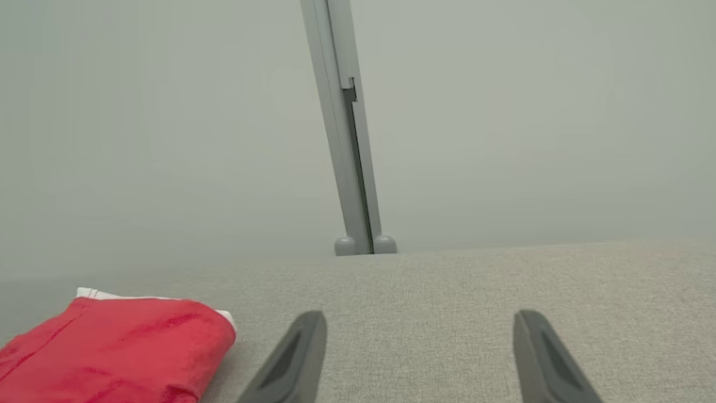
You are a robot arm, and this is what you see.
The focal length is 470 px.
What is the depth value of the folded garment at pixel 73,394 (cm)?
Somewhere near 27.0 centimetres.
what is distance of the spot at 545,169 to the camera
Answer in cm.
Maybe 73.8 centimetres.
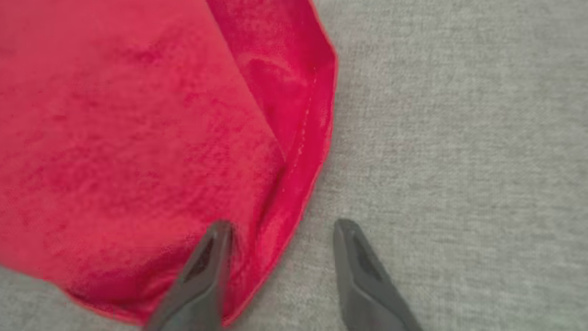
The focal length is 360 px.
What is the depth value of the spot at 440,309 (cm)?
Somewhere near 8.1 centimetres.
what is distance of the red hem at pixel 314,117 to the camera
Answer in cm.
Maybe 11.1 centimetres.
